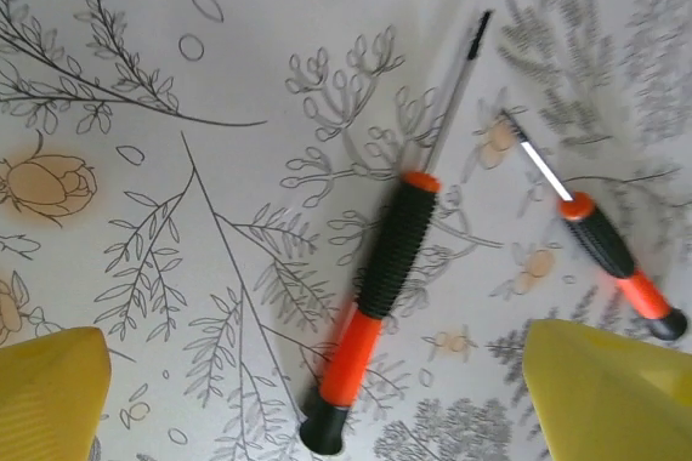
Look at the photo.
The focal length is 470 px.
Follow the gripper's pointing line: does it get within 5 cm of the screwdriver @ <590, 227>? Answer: no
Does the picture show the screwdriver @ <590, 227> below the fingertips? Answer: no
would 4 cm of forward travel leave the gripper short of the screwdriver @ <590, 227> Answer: yes
